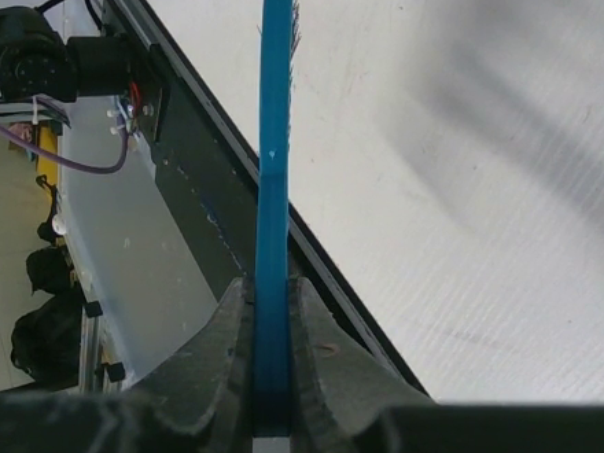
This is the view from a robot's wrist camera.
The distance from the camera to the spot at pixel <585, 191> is 231 mm.
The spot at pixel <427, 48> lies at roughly 286 mm from the camera.
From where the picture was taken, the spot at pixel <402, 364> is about 344 mm away.
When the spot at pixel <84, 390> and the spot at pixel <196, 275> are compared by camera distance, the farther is the spot at pixel <84, 390>.
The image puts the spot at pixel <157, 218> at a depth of 647 mm.
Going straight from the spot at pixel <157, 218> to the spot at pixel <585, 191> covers 496 mm.
